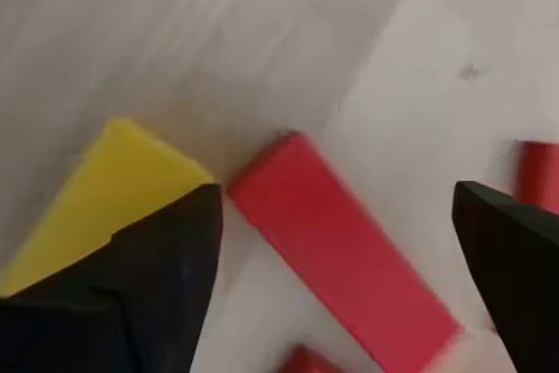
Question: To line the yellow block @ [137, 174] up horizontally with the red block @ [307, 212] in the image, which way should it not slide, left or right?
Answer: left

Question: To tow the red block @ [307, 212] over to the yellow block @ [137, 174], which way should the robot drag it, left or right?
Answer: left

